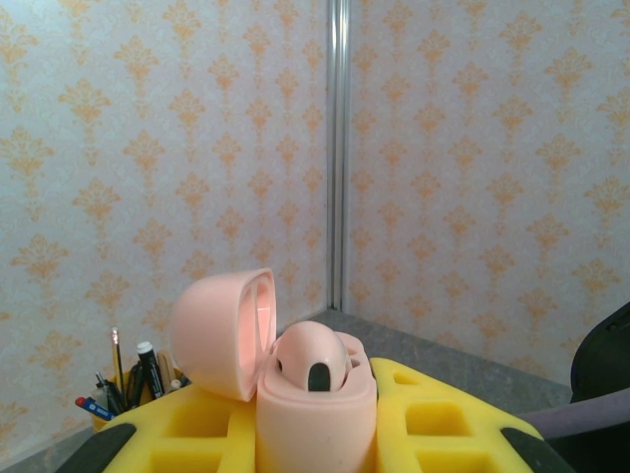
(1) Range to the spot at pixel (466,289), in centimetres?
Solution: 72.9cm
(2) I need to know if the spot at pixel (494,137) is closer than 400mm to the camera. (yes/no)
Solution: no
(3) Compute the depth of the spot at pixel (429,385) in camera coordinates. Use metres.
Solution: 0.080m
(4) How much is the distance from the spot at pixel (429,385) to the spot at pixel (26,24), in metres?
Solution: 0.554m
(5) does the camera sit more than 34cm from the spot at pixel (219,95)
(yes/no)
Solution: yes
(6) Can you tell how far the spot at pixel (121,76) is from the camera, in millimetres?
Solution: 508mm
